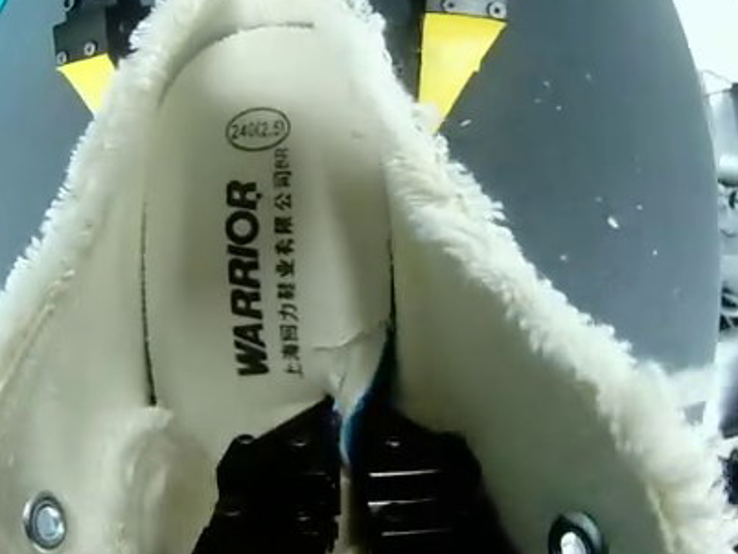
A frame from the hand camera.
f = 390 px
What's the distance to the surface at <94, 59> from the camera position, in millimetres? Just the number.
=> 72
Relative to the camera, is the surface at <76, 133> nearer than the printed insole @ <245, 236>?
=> No
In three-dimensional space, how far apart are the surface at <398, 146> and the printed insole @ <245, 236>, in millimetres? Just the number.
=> 44
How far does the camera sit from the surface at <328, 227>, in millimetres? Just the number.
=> 94
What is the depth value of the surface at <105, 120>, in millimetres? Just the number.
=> 66
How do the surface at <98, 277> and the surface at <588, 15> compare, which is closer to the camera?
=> surface at <98, 277>
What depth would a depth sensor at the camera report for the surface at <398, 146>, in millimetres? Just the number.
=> 78
